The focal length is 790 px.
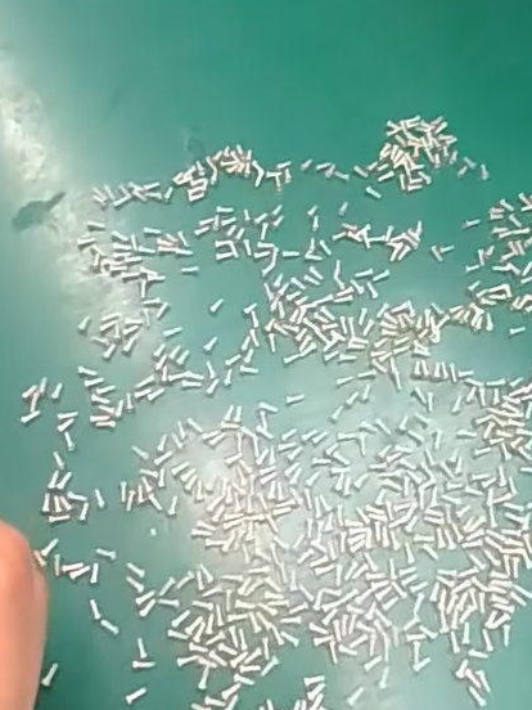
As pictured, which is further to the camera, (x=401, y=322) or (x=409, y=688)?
(x=401, y=322)

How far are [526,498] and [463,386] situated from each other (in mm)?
29

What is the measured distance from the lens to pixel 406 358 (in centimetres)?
19.0

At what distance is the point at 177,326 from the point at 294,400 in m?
0.03

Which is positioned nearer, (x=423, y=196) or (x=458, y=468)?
(x=458, y=468)

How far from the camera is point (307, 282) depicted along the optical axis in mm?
196

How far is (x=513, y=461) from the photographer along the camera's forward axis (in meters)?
0.18

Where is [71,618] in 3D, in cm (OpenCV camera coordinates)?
(-4.0, 5.3, 17.0)

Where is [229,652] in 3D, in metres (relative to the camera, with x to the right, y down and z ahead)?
(-0.007, 0.060, 0.167)

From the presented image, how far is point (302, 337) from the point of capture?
0.629 feet

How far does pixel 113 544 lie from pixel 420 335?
0.09 m

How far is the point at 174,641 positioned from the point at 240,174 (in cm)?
11.4

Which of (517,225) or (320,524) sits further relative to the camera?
(517,225)

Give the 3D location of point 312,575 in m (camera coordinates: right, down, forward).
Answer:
(0.010, 0.046, 0.172)

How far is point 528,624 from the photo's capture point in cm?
16.9

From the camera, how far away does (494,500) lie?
0.18 meters

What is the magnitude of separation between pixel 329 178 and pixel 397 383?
2.33 inches

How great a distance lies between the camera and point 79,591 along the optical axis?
171mm

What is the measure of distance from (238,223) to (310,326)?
0.03 m

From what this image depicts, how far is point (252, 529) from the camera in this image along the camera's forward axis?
176 millimetres

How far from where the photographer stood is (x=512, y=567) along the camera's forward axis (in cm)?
17.2
